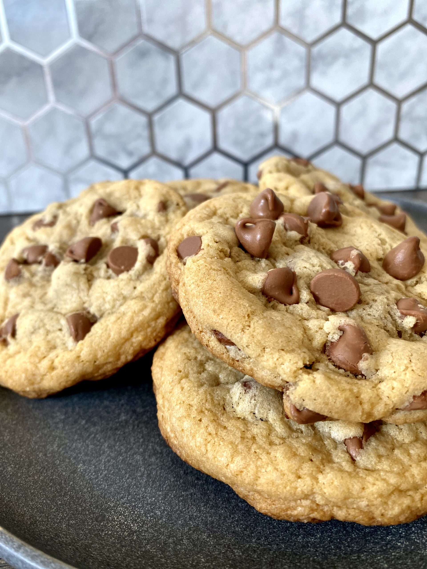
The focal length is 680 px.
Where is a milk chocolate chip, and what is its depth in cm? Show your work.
Position in the image: (349, 348)
Endpoints: (341, 369), (357, 325)
Size in pixels = sqrt((357 - 341)**2 + (369 - 325)**2) = 47 px
Real size ~ 1.2 cm
Distance = focal length * real size / size in pixels = 680 * 1.2 / 47 = 17.4 cm
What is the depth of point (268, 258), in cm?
19.9
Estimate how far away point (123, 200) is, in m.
0.25
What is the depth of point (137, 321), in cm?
21.2
